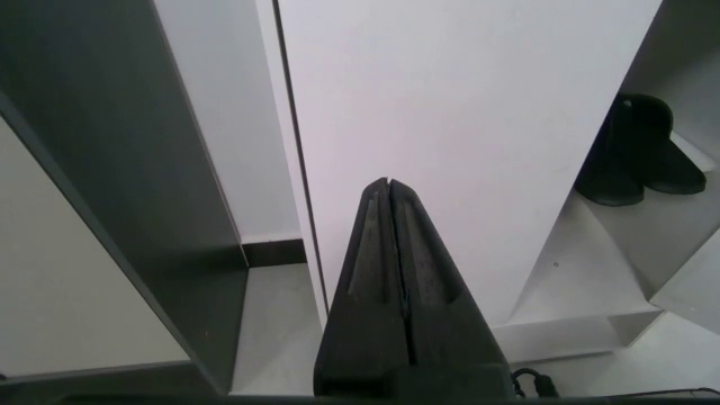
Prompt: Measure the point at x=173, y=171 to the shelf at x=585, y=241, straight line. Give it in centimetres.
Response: 68.2 centimeters.

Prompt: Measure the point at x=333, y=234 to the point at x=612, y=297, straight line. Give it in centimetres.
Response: 49.8 centimeters.

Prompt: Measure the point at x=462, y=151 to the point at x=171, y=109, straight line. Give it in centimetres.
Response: 40.1 centimeters.

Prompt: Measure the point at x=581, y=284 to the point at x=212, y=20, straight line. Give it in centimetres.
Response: 68.3 centimeters.

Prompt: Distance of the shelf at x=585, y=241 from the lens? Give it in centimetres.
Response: 65.9 centimeters.

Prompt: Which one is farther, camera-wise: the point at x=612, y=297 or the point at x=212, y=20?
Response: The point at x=612, y=297.

